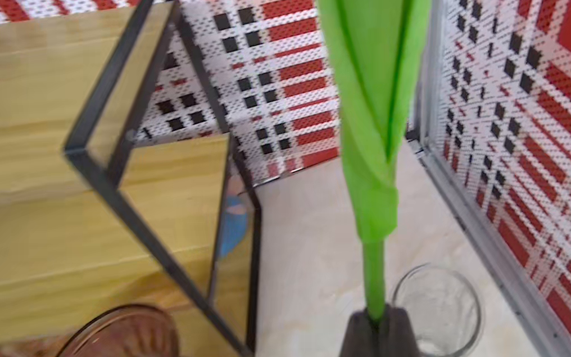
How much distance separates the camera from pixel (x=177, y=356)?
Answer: Its depth is about 32.0 cm.
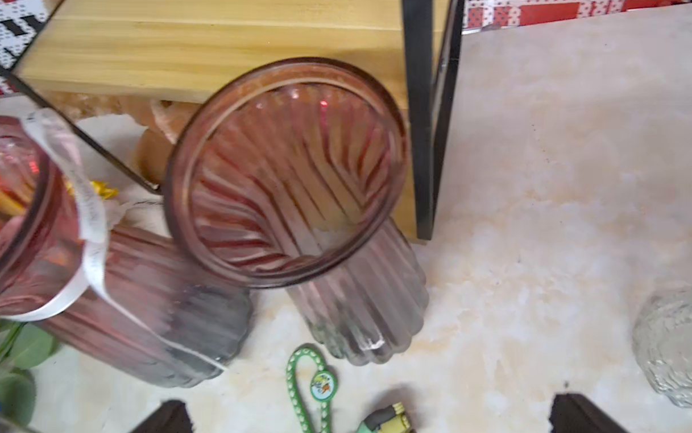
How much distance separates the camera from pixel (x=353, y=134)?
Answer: Its depth is about 17.4 cm.
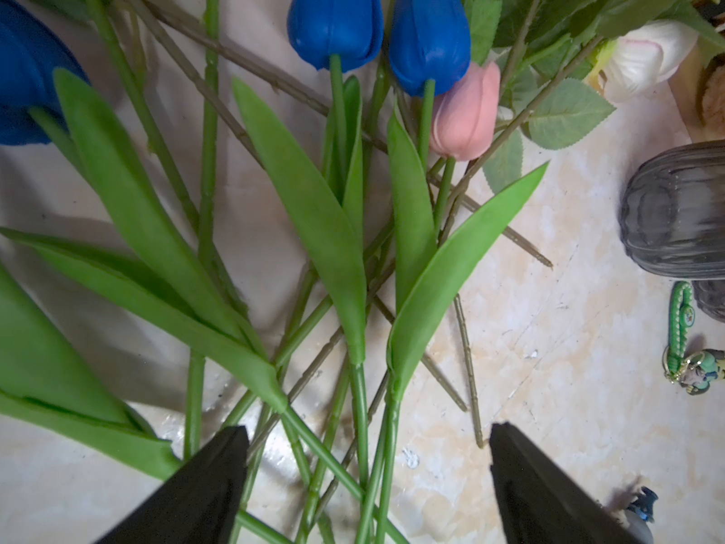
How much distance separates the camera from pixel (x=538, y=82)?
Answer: Its depth is about 19.3 cm.
